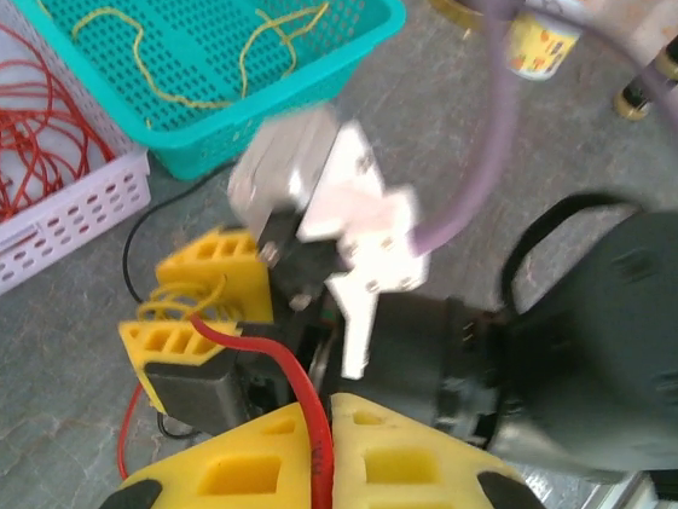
How far does the spot at pixel <621, 461> lie from the point of view of this shot? 12.3 cm
So how much further back is the spot at pixel <520, 173> than the spot at pixel <259, 486>, then? 41.7 cm
For this image, determine the depth of the spot at pixel <4, 40>. 43.3 cm
